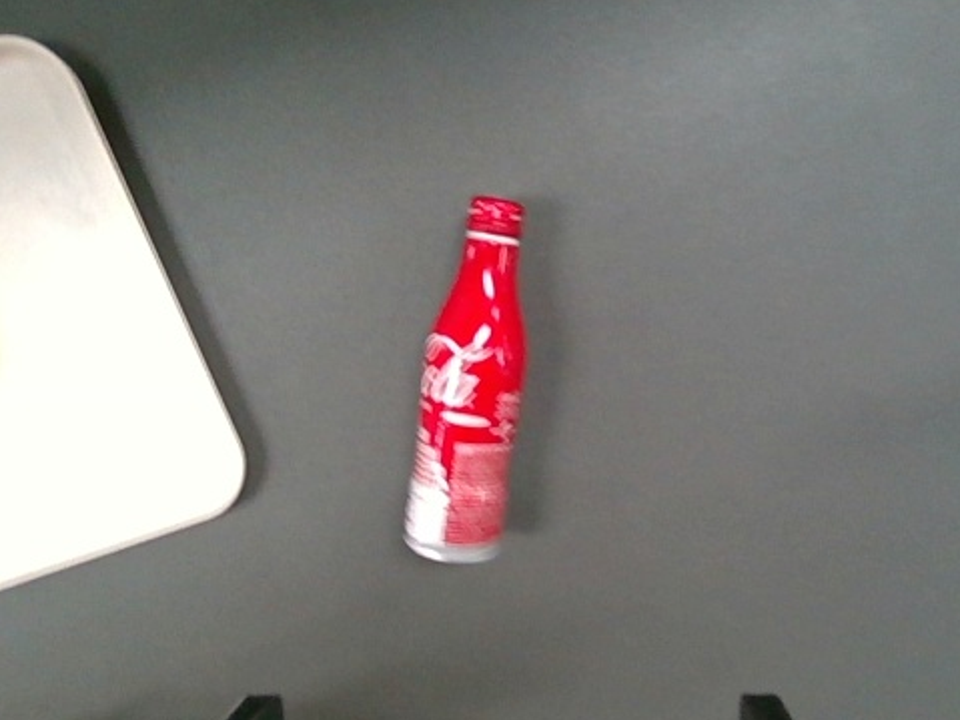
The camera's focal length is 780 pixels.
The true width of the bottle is 4.9 cm.
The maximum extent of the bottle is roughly 18.2 cm.
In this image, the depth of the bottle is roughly 37.9 cm.
